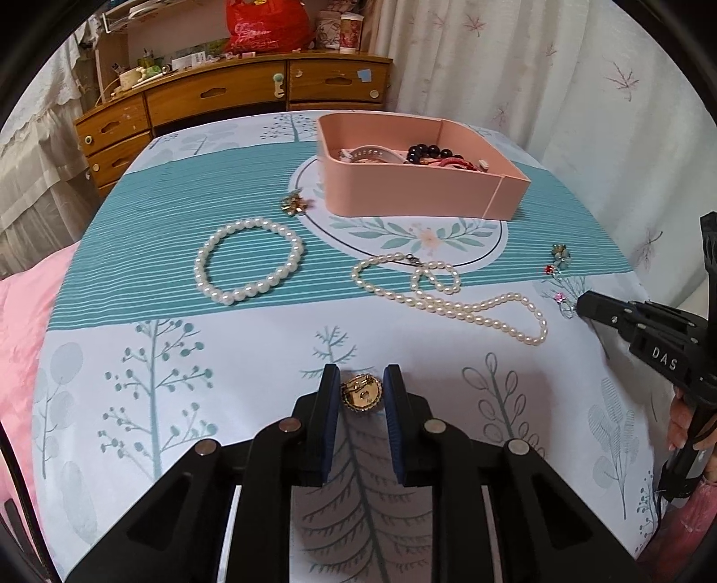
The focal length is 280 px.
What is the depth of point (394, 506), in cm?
9.9
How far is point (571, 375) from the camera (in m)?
0.14
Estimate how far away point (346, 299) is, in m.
0.16
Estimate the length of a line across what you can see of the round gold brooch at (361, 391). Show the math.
Actual span ≈ 1.8 cm
Opposite edges: (357, 375), (367, 411)
Span in pixels = √((367 − 357)² + (411 − 375)²) = 37 px
